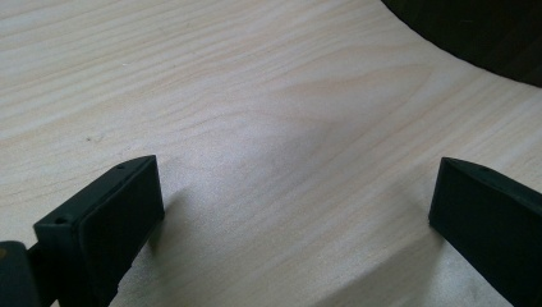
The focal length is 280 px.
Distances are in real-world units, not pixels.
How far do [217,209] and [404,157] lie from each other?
73mm

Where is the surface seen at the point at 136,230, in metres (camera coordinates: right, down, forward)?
(-0.035, 0.020, 0.072)

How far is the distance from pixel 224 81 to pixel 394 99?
74 millimetres

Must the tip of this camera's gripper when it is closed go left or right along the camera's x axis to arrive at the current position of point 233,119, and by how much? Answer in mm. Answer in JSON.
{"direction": "left", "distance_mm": 25}

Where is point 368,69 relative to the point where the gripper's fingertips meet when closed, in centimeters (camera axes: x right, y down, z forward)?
(3.5, -4.5, 1.1)

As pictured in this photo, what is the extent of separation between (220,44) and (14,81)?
0.306 ft

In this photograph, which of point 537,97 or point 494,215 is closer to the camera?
point 494,215

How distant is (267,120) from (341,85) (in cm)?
3.7

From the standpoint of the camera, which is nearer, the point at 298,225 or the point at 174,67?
the point at 298,225

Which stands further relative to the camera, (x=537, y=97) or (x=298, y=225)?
(x=537, y=97)

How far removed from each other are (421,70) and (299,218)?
0.088m

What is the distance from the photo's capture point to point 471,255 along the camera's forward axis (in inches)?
2.86

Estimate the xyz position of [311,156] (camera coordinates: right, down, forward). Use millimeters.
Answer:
(15, 1, 106)

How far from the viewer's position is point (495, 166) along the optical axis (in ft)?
0.343

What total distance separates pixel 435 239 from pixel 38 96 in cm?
16.8

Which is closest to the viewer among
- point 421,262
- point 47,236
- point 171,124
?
point 47,236

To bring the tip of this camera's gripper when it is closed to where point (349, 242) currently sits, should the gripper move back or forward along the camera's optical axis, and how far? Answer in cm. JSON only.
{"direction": "back", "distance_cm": 2.1}

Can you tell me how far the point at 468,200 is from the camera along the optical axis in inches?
2.83

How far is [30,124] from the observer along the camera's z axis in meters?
0.114

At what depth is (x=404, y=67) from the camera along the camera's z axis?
4.93 inches

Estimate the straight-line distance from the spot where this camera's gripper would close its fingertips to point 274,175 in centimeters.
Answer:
1.3

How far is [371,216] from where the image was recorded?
96 mm

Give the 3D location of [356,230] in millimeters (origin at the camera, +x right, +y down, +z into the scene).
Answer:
(29, 26, 94)

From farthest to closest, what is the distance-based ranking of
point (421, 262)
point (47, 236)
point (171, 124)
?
point (171, 124)
point (421, 262)
point (47, 236)

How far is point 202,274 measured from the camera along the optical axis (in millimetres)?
89

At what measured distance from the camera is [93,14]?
0.142 meters

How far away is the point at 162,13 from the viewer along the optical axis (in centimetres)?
14.1
